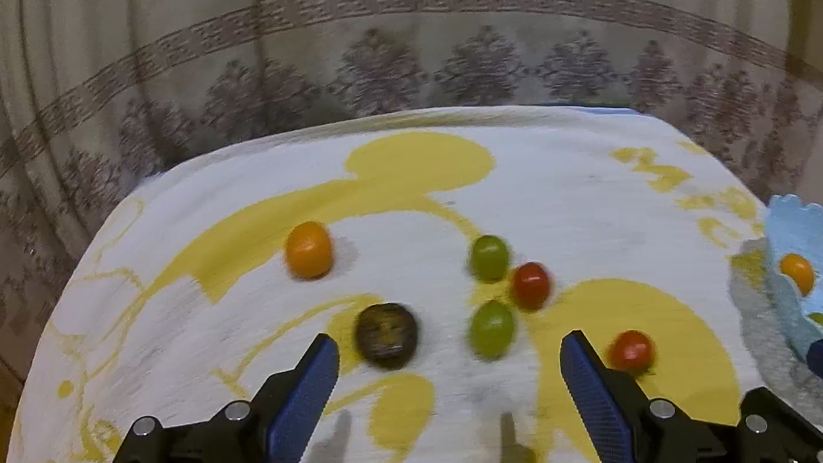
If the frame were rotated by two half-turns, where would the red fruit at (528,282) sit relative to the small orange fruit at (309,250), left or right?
Right
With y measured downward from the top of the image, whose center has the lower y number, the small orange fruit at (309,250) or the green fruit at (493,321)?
The small orange fruit
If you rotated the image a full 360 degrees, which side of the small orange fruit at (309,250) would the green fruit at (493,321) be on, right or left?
Right
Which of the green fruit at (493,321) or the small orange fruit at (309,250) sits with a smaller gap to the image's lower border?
The green fruit
